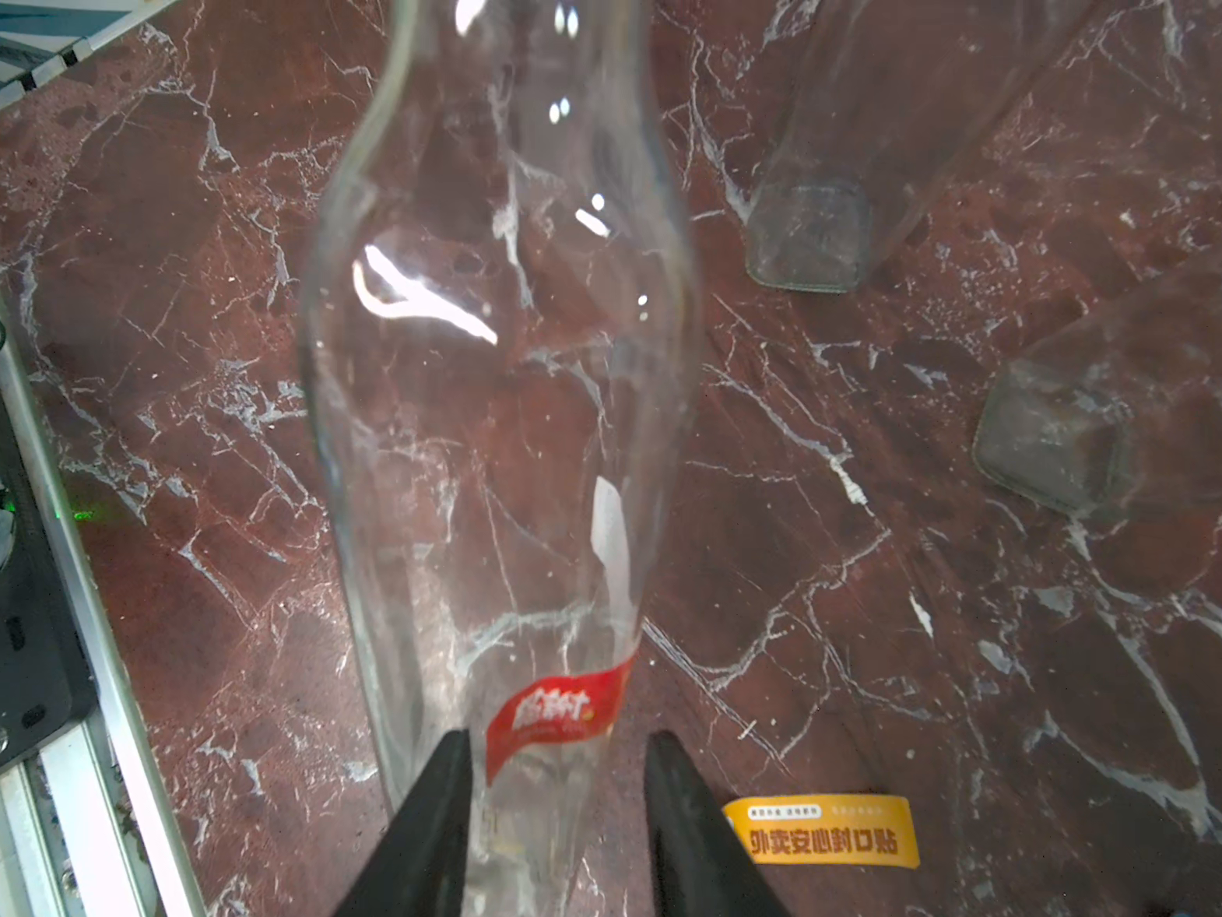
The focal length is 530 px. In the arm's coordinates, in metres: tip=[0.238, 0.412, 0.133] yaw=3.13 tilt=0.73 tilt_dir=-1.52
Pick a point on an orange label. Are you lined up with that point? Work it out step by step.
Orange label: pixel (822, 830)
Where the gripper would land, going straight down: (573, 678)
Error right in the image ≈ 0.091 m
Error up in the image ≈ -0.048 m
Image right, in the arm's axes = (cos(yaw), sin(yaw)) = (cos(3.13), sin(3.13)) = (-1.000, 0.012)
Image up, in the arm's axes = (-sin(yaw), cos(yaw)) = (-0.012, -1.000)
Move = error right × image right + error up × image up = 0.091 × (-1.000, 0.012) + (-0.048) × (-0.012, -1.000) = (-0.090, 0.049) m
Target = tip + move = (0.238, 0.412) + (-0.090, 0.049) = (0.148, 0.461) m
Distance to move = √((-0.090)² + 0.049²) = 0.102 m
Lined up (within 0.02 m)? 0.102 ≥ 0.02, so no
